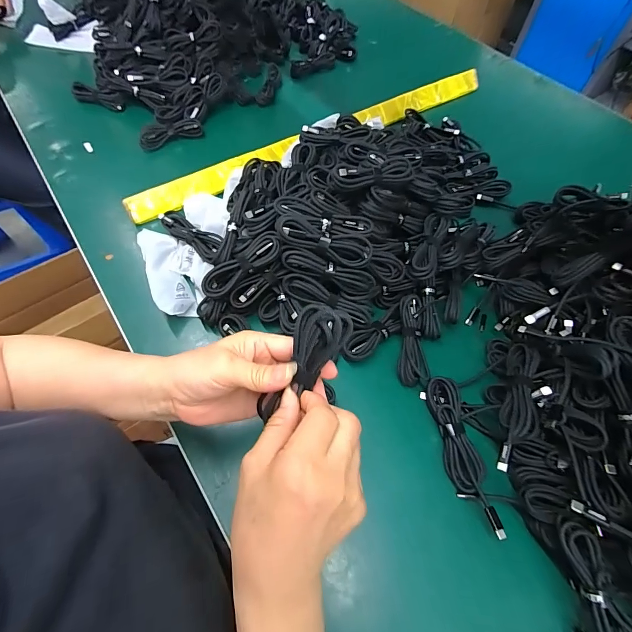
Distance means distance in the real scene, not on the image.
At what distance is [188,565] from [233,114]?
76.9 cm

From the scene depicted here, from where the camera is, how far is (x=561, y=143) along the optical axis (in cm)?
86.2

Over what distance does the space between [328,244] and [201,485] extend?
286 millimetres

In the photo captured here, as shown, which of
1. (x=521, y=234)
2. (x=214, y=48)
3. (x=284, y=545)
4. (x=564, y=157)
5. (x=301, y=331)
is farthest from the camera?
(x=564, y=157)

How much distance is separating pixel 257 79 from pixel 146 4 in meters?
0.237

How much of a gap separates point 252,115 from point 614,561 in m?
0.857

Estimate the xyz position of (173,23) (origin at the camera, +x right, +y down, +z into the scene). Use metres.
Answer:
(-0.285, -0.585, 0.689)

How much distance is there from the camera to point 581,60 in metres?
1.784

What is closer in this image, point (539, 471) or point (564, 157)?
point (539, 471)

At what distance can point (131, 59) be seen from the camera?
0.662 metres

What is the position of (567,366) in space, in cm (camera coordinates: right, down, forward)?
(25.5, 5.1, 35.3)

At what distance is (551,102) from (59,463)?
111.4 centimetres

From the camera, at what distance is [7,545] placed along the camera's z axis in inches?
6.93

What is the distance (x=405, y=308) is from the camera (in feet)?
1.403

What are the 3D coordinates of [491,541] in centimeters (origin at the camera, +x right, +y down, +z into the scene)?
(19.0, 24.4, 37.6)

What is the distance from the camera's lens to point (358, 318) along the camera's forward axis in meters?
0.417

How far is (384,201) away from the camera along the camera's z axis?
1.414 ft

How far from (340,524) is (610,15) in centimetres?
250.9

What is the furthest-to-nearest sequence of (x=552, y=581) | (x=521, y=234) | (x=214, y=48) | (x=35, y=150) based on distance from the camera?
(x=214, y=48) → (x=35, y=150) → (x=521, y=234) → (x=552, y=581)

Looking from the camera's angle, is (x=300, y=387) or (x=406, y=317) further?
(x=406, y=317)

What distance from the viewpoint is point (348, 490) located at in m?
0.205

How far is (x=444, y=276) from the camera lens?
0.472 m

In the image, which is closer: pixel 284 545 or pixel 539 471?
pixel 284 545
